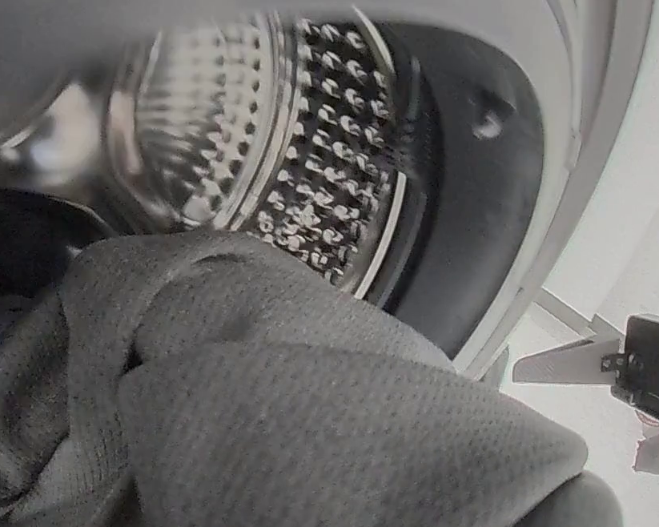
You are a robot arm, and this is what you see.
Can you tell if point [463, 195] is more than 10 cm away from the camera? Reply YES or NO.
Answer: YES.
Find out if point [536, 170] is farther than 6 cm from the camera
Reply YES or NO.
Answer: YES.
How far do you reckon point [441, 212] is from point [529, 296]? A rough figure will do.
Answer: 9 cm.
